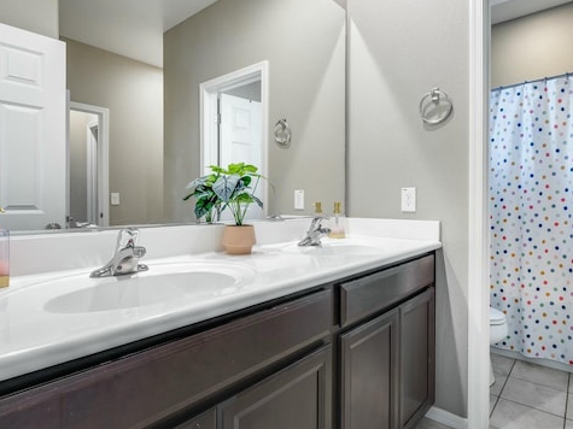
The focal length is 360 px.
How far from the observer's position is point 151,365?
2.09ft

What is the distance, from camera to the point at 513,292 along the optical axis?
2339 millimetres

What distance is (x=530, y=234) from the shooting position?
226 centimetres

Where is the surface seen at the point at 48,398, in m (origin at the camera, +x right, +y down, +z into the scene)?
(-0.32, 0.25, 0.53)

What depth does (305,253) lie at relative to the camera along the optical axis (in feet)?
4.66

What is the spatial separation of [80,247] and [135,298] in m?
0.26

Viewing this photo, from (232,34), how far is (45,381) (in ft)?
4.68

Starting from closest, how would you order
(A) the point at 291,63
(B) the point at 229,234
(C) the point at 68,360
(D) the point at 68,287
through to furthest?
(C) the point at 68,360 → (D) the point at 68,287 → (B) the point at 229,234 → (A) the point at 291,63

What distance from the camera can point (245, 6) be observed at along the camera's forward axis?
1.58 meters

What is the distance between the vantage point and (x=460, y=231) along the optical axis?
5.15 ft

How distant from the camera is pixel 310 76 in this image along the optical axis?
1.88 metres

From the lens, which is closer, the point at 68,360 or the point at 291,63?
the point at 68,360

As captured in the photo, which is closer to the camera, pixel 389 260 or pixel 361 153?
pixel 389 260

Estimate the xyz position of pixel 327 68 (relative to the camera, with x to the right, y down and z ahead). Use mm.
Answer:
(230, -804, 1942)

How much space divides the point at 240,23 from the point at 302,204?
87 centimetres

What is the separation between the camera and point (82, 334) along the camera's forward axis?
1.85 ft

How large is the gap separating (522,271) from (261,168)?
75.1 inches

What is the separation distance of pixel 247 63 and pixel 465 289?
1.41 metres

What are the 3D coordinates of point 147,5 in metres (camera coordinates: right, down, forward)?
(-0.48, -0.73, 1.30)

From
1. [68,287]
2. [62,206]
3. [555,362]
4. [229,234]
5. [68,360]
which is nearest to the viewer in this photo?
[68,360]

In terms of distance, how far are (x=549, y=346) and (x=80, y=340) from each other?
262 centimetres

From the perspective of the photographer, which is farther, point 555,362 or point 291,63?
point 555,362

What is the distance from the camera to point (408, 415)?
1.42 m
